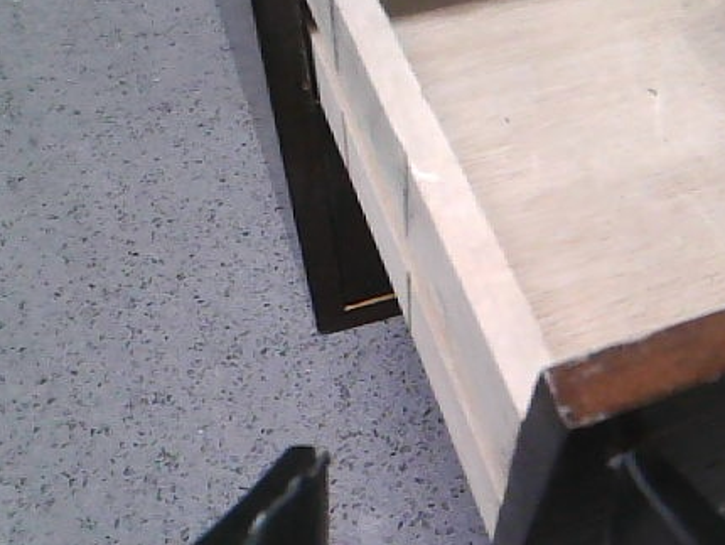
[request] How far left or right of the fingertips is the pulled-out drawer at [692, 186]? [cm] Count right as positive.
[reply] +6.3
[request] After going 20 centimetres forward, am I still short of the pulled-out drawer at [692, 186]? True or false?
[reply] False.
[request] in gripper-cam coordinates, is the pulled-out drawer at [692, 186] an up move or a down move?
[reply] up
